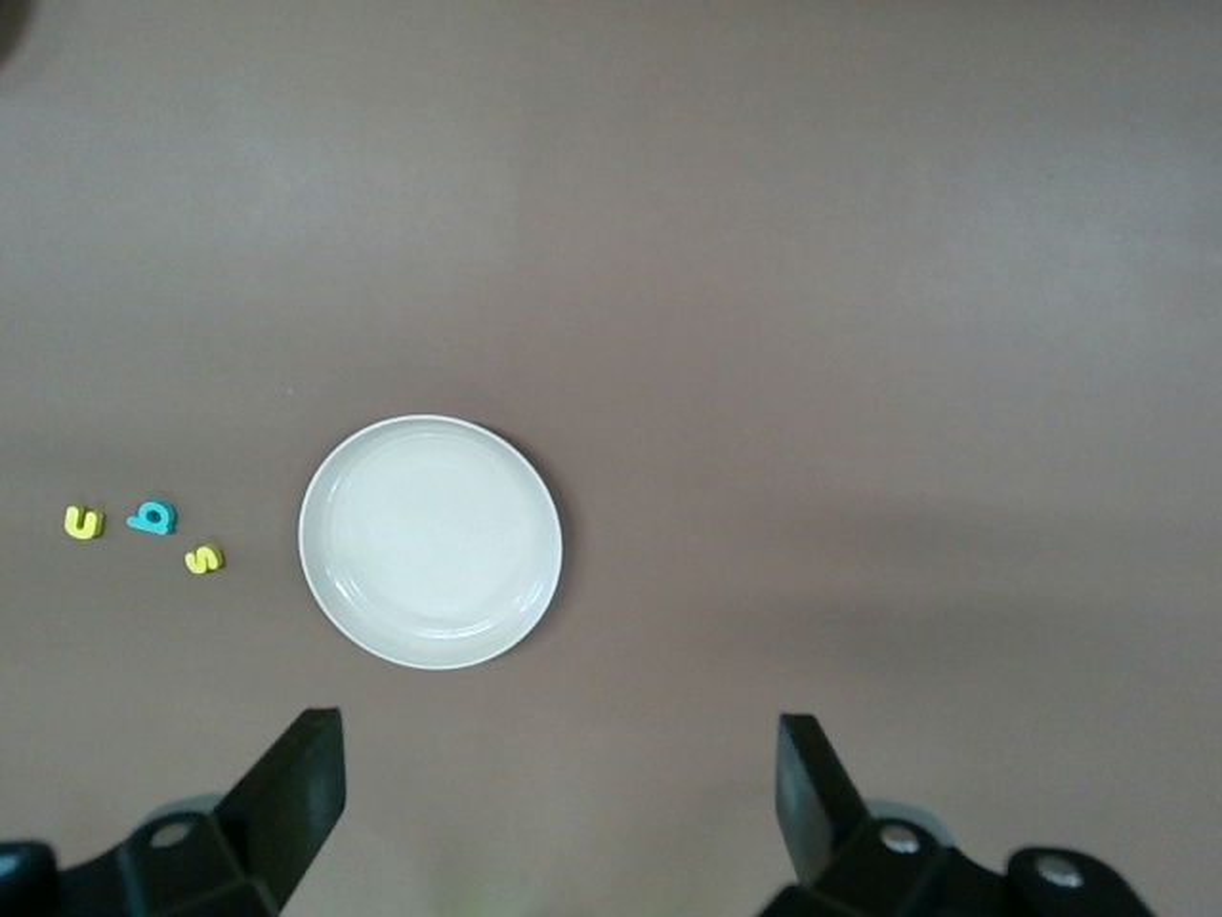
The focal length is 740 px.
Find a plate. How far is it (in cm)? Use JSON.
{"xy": [430, 545], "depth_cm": 57.8}
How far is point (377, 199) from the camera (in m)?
0.53
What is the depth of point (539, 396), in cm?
55.6
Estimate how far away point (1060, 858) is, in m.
0.10
